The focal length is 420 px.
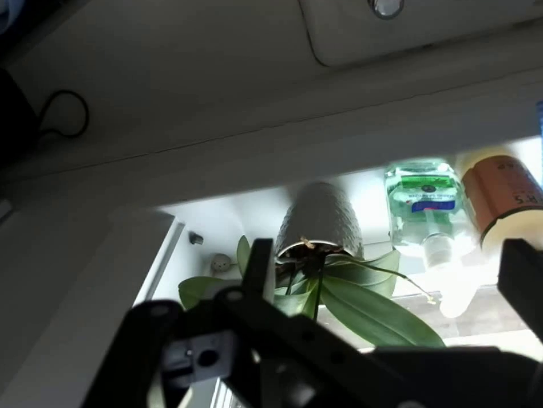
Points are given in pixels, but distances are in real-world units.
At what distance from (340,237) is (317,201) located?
0.204 feet

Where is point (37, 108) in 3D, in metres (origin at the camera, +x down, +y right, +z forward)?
(-0.160, -0.391, 0.746)

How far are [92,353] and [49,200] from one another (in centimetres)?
36.3

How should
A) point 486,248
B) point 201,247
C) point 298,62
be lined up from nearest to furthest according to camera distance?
point 486,248 < point 201,247 < point 298,62

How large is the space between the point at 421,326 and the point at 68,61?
0.65m

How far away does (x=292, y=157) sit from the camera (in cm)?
51.3

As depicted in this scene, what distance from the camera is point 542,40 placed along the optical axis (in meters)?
0.53

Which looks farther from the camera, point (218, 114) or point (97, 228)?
point (218, 114)

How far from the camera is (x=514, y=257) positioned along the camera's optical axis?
0.467 feet

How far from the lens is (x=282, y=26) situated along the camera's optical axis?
604 mm

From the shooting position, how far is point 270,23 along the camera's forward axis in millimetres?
604

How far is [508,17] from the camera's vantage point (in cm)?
54.7

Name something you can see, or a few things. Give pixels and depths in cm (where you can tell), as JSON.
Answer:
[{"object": "potted orchid", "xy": [321, 220], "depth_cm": 38.4}, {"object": "orange-labelled soap bottle", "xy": [509, 189], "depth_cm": 34.1}, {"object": "clear green sanitizer bottle", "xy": [425, 194]}, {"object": "white window sill", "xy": [371, 206]}]

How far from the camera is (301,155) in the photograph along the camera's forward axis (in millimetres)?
509

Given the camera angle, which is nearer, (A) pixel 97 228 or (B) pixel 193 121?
(A) pixel 97 228

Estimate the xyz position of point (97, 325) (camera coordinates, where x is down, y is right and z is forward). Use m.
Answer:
(0.108, -0.155, 0.391)

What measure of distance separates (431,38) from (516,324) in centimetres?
39.5

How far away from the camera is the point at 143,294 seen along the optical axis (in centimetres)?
41.8
